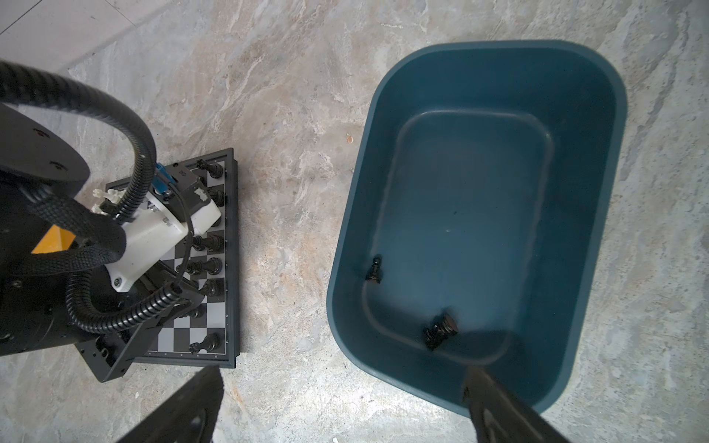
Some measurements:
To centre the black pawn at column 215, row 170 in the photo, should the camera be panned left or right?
left
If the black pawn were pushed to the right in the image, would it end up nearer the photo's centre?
yes
